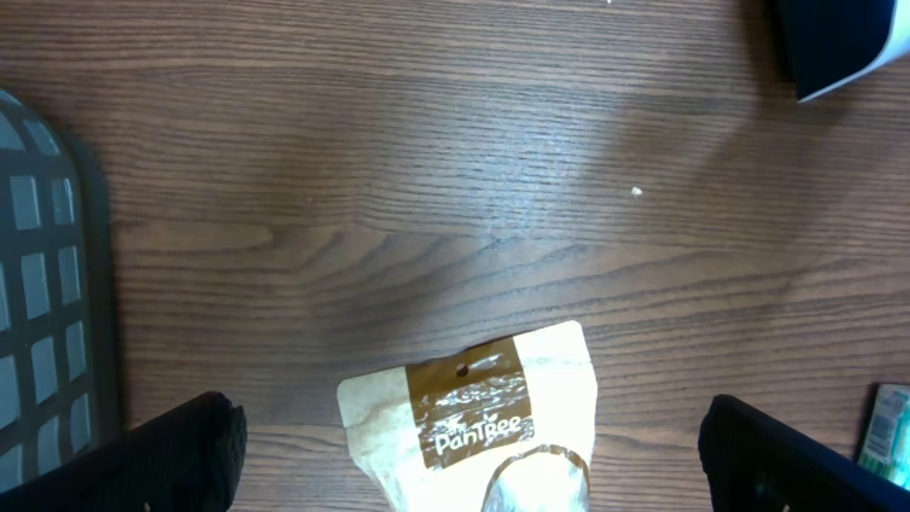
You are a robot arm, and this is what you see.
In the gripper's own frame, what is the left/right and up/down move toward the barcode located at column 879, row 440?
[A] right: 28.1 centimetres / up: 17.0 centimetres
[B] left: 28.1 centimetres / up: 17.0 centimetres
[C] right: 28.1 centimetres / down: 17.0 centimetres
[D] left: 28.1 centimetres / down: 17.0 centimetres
C
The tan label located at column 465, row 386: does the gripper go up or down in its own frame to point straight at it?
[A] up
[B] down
B
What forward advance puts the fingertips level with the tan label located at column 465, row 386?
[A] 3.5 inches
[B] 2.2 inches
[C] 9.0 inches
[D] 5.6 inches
D
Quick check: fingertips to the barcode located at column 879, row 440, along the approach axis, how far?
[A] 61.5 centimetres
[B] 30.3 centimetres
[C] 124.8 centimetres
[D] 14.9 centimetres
D
